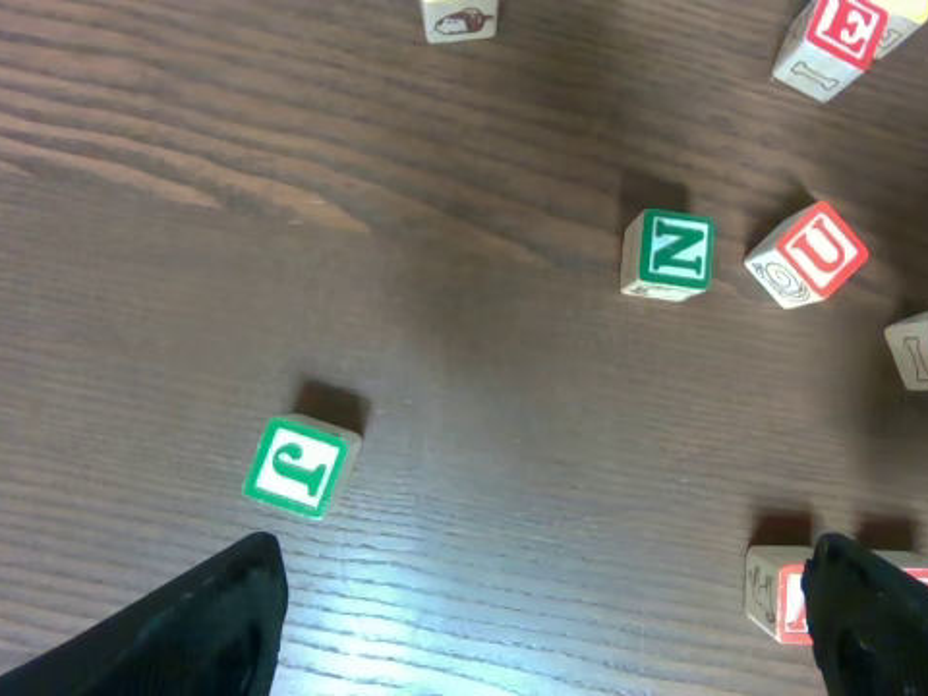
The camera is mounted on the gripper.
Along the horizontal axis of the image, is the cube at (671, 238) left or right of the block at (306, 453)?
right
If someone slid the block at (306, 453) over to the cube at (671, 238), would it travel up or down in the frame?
up
